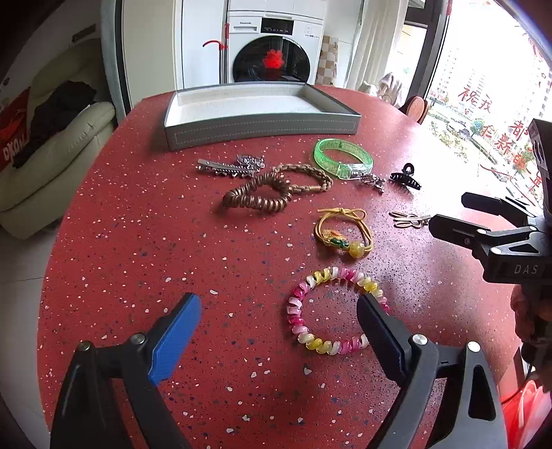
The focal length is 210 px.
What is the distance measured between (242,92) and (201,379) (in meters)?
0.472

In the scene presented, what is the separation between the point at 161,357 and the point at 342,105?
40.7cm

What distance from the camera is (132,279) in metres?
0.133

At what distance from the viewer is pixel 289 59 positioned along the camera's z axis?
98.7 centimetres

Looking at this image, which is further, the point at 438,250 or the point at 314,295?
the point at 438,250

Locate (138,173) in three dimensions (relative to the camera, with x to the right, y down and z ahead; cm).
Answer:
(-16.7, -7.5, 20.7)

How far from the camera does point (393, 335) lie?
6.9 centimetres

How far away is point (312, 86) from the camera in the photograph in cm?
37.5

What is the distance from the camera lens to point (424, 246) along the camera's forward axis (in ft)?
0.583

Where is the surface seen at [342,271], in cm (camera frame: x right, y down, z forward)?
(4.7, 2.6, 14.8)

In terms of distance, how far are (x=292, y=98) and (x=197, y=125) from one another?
0.270 metres

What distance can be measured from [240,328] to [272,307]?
0.025 metres

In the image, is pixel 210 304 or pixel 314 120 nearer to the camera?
pixel 210 304

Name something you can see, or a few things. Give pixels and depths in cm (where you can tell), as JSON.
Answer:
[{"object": "pink-and-yellow spiral bracelet", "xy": [333, 310]}, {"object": "empty grey tray", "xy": [262, 128], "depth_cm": 25.4}]

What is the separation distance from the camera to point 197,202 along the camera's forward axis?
0.183m

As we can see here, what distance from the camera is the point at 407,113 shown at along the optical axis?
0.730 metres

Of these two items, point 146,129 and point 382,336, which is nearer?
point 382,336

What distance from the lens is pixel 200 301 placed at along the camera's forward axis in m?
0.131
